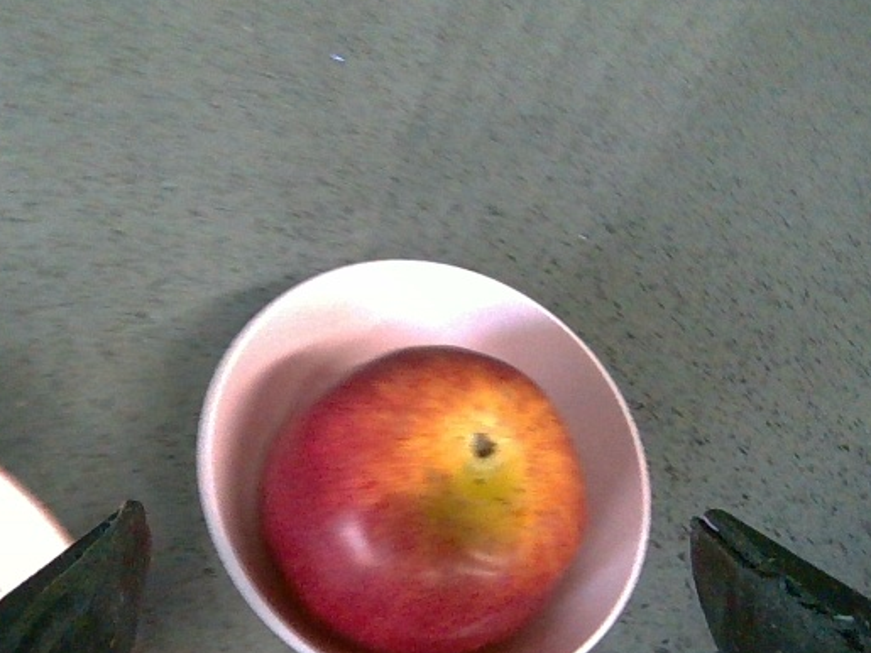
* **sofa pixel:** no sofa in this image
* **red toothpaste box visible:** N
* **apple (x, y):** 421,499
